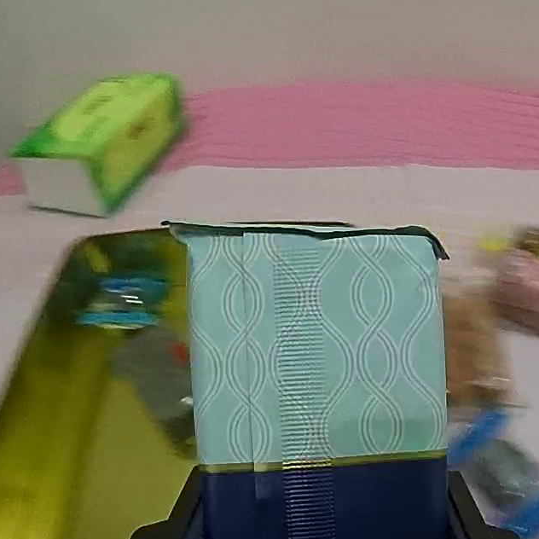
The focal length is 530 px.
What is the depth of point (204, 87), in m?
0.495
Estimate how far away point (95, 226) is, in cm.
37.9
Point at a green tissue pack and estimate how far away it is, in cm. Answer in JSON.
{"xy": [88, 158], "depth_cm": 34.1}
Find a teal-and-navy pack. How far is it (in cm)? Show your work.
Location: (315, 327)
Endpoints: (202, 490), (445, 474)
Size in pixels = sqrt((445 - 202)^2 + (490 - 474)^2) = 244 px
True size: about 4.7 cm
Depth = focal length * true size / size in pixels = 530 * 4.7 / 244 = 10.2 cm
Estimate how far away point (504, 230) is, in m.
0.349
